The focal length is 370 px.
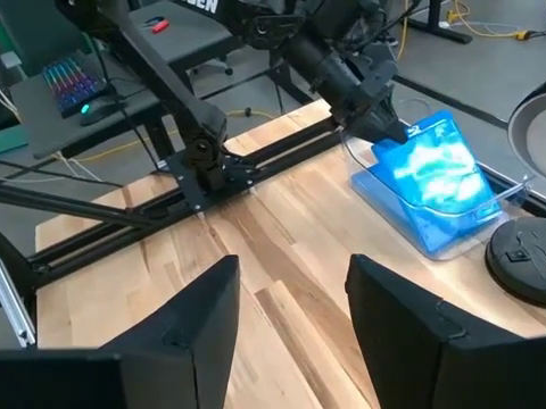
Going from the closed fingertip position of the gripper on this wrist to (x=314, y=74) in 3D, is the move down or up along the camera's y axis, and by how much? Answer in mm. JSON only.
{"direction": "up", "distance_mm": 190}

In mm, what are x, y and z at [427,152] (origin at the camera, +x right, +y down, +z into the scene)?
(218, -73, 528)

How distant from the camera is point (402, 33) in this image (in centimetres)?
322.9

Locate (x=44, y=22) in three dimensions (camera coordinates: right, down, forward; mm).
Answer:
(-1474, -1179, 2293)

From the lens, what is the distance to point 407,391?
0.071 meters

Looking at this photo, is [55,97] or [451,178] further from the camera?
[55,97]

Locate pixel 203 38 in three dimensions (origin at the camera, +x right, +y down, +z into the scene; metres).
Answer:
(-0.195, -0.463, 1.010)

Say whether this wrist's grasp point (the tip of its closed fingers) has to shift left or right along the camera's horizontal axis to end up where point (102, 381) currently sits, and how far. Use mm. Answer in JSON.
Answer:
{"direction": "left", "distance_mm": 22}

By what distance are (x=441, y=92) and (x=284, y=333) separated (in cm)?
240.5

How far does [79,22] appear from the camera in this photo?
1.582 ft

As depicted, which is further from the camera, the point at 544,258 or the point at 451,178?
the point at 451,178

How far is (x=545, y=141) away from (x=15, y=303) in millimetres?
675

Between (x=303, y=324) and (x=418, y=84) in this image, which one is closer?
(x=303, y=324)

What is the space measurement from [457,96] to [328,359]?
7.809 ft

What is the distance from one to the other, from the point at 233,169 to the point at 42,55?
2436 millimetres

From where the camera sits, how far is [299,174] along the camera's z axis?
2.340 feet

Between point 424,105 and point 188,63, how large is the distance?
180.1 cm

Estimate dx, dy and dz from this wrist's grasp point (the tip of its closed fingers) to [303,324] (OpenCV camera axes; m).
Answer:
(0.033, 0.140, 0.376)

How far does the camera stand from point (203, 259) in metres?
0.596

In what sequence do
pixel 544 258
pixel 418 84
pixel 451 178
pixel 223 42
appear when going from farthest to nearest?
pixel 418 84 > pixel 223 42 > pixel 451 178 > pixel 544 258

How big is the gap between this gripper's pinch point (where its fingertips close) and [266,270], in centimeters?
45.8

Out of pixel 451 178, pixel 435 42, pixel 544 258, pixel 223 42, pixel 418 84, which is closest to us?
pixel 544 258

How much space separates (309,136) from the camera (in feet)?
2.570

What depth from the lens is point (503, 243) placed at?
1.600ft

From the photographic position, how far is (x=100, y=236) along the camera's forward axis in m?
0.660

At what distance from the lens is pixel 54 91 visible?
108.9cm

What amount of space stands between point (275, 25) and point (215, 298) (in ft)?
1.479
